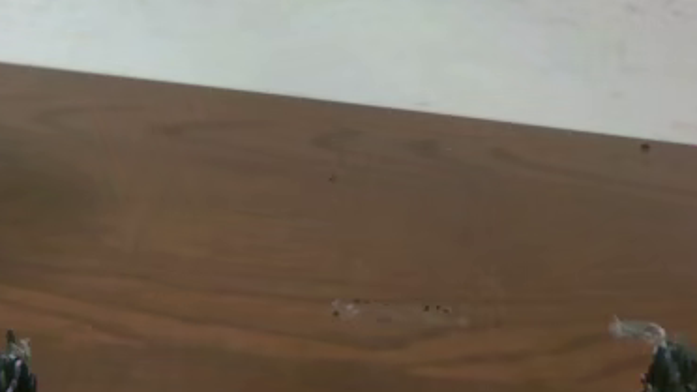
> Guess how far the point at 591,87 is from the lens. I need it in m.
Estimated at 0.606 meters.
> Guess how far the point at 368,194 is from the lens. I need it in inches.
It's 18.5 inches away.
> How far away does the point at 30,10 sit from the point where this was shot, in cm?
Somewhere near 54.9 centimeters.
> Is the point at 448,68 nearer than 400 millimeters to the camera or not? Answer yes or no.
no
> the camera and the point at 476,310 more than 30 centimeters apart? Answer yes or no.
yes
